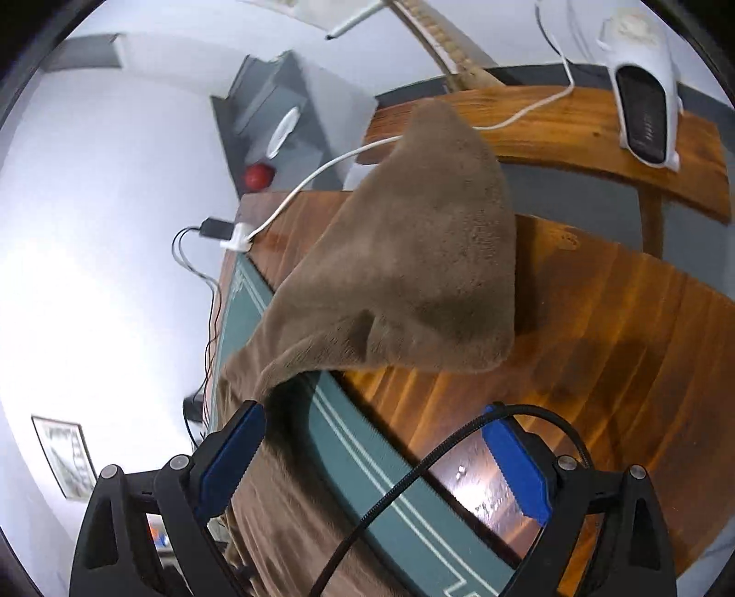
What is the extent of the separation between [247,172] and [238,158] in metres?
0.17

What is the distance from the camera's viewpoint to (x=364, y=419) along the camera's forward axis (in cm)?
21.8

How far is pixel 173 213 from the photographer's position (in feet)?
4.82

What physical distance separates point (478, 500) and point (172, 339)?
7.332 ft

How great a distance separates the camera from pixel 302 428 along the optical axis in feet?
0.95

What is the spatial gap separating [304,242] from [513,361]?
0.29 meters

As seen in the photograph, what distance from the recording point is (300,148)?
3.654 ft

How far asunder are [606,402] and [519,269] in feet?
0.29

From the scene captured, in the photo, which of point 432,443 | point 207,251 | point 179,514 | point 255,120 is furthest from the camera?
point 207,251

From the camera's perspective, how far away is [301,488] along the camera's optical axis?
0.25 metres

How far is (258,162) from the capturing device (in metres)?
1.56

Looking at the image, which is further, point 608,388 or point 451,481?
point 451,481

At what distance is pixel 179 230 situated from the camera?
1541 millimetres

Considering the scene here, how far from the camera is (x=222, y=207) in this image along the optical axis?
1679mm

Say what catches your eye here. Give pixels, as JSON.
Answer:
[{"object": "wooden table", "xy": [619, 331]}]

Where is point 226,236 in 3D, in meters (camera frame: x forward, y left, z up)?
(0.533, 0.314, 0.185)

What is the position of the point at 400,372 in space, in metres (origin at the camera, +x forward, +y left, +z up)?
(0.202, -0.021, -0.036)
